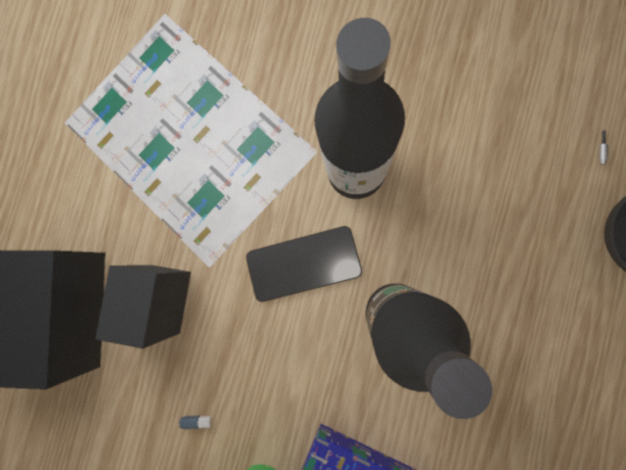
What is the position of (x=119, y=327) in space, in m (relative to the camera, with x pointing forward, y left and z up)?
(0.433, 0.211, -0.101)

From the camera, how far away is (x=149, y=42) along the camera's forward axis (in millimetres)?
558

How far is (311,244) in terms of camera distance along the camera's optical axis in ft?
1.67

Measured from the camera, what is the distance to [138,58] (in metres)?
0.56

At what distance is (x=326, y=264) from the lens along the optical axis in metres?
0.50

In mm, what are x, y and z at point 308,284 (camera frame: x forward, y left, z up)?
(504, 6, -63)

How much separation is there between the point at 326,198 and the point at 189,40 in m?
0.29

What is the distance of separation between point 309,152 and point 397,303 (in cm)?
27.5

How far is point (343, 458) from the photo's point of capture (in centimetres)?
45.7

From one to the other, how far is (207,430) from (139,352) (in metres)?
0.14

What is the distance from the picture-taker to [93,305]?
0.52 meters

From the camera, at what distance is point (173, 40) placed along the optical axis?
55.5 centimetres

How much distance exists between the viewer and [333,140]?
1.040ft

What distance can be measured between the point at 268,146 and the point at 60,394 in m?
0.44

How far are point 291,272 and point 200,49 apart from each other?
335mm

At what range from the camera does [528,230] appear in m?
0.49

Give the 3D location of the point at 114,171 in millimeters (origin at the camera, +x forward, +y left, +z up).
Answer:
(549, 275, 88)

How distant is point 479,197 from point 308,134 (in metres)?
0.23

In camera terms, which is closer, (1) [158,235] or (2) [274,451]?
(2) [274,451]
